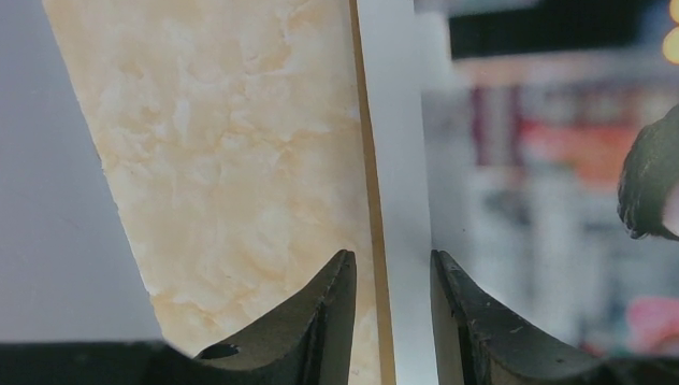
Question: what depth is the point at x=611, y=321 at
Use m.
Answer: About 0.131 m from the camera.

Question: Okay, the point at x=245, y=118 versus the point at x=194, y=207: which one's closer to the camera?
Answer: I'd say the point at x=245, y=118.

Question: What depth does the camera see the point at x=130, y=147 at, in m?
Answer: It's about 0.207 m away.

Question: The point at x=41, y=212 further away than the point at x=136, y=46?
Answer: Yes

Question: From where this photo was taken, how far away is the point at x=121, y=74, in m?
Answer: The point at x=121, y=74 sits about 0.196 m away.

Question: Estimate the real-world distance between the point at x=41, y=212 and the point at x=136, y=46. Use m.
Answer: 0.121 m or so.

